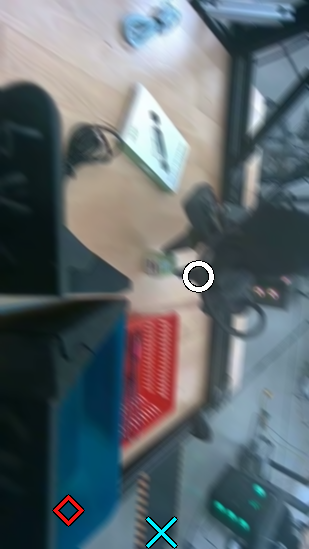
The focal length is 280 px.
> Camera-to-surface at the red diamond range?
309 mm.
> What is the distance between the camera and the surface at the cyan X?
2186 mm.
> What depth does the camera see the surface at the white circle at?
319 mm.
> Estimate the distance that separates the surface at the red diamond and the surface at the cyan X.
2592 mm.
